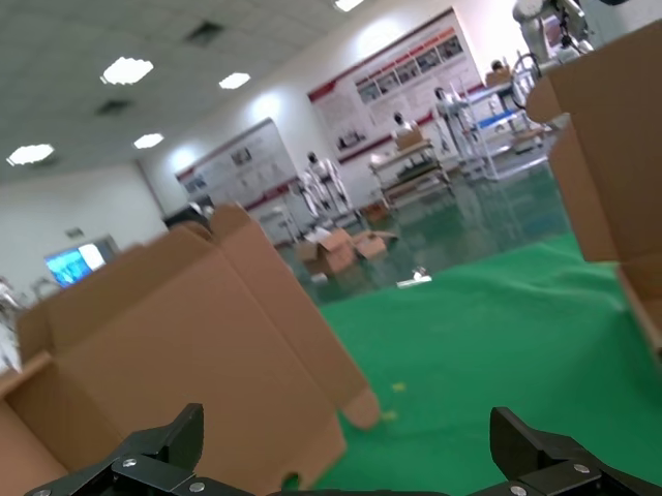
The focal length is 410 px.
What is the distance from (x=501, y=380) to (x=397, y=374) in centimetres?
14.5

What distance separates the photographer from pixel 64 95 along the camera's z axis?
185.73 inches

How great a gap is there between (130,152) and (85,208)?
3.997ft

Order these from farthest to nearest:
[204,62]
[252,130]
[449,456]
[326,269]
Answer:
[252,130] → [204,62] → [326,269] → [449,456]

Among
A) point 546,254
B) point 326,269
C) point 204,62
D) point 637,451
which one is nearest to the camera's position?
point 637,451

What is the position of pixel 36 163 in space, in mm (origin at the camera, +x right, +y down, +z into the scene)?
(-4379, -1276, 5918)

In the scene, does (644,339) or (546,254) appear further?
(546,254)

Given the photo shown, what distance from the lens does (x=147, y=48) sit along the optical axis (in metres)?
4.55

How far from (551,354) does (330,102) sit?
20.499 feet

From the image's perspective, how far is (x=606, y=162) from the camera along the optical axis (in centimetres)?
40.3

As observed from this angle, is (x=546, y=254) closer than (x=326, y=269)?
Yes

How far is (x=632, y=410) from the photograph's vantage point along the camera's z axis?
0.31 metres

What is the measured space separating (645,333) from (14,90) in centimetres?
567.9

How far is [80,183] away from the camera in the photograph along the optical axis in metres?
6.54

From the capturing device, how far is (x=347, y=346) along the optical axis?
685 mm

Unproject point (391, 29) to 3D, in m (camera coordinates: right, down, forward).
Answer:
(0.830, -3.142, 5.725)

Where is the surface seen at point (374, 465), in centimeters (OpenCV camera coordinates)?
(4.0, 20.8, 38.8)

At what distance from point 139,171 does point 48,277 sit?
2292 millimetres

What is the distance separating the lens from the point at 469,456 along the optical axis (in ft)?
1.13

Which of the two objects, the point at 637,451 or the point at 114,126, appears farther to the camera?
the point at 114,126

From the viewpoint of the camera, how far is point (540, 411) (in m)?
0.35

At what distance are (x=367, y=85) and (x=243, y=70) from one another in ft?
6.12

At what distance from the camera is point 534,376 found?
1.322 ft
